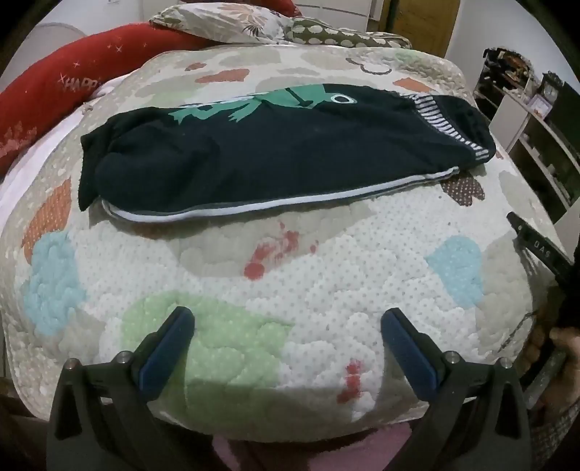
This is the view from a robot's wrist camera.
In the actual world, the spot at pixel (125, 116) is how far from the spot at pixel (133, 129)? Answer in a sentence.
Measured in 3D, the distance from the spot at pixel (125, 116) to the spot at pixel (133, 129) is 20 mm.
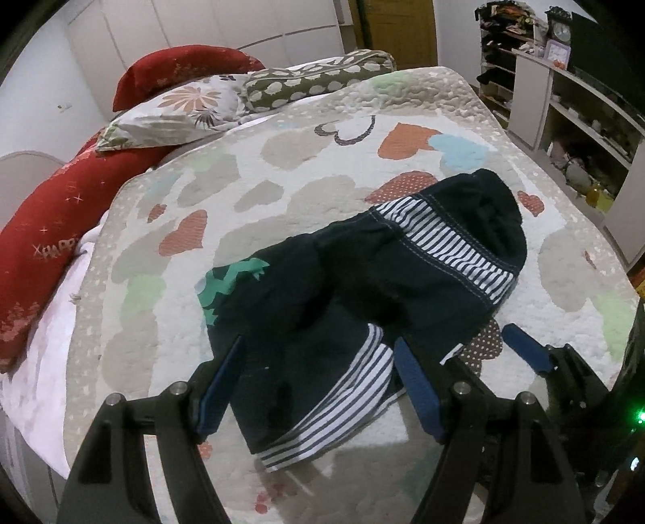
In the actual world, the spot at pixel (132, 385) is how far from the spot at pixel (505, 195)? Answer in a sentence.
Measured in 3D, the distance from the spot at pixel (132, 385) to the spot at pixel (505, 195) is 436 mm.
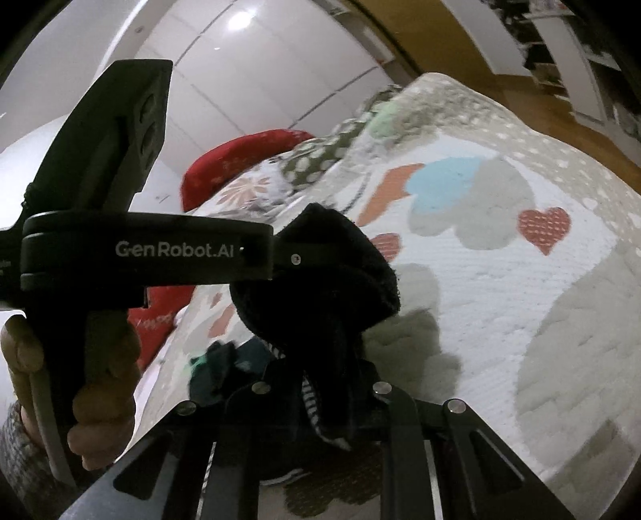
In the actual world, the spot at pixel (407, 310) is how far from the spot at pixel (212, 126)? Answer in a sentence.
Measured in 3D, the distance from the spot at pixel (407, 310) to the spot at pixel (212, 126) is 2424 mm.
